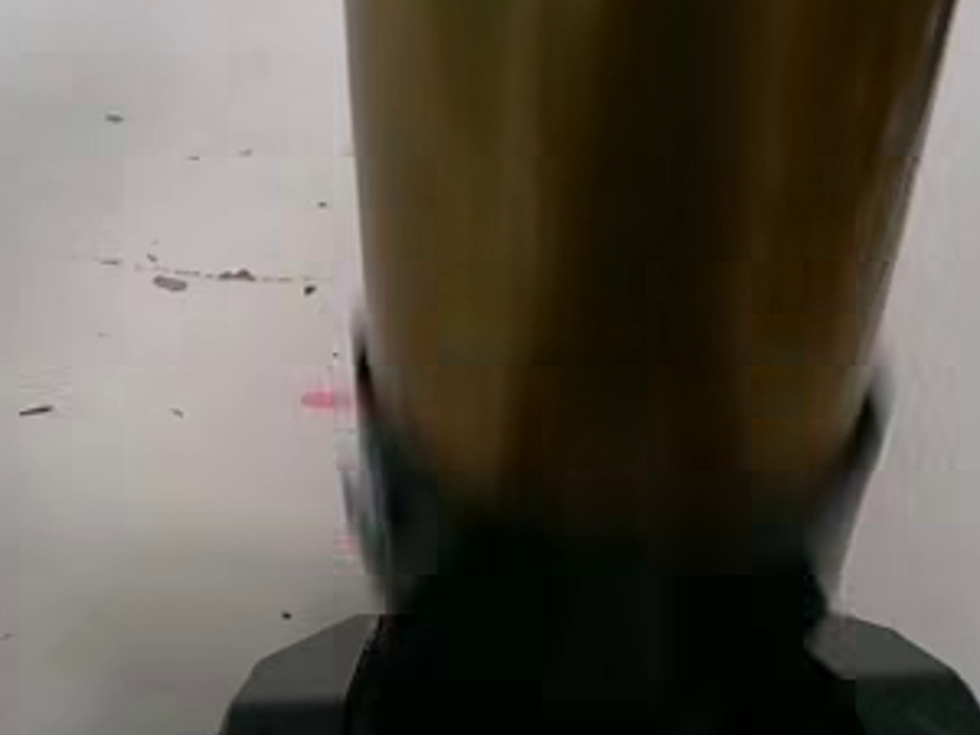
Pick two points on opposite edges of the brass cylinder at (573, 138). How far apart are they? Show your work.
Physical size ≈ 2.7 cm
Edge pixels: (357, 138), (919, 138)
Size in the image = 919 − 357 = 562 px
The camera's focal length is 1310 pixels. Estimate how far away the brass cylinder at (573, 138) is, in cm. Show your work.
Distance = focal length × physical size / size in the image = 1310 × 2.7 / 562 = 6.3 cm
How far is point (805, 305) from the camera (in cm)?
6.4
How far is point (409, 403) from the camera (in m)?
0.07
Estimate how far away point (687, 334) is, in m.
0.06
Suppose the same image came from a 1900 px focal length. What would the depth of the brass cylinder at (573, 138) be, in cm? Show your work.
Distance = focal length × physical size / size in the image = 1900 × 2.7 / 562 = 9.1 cm
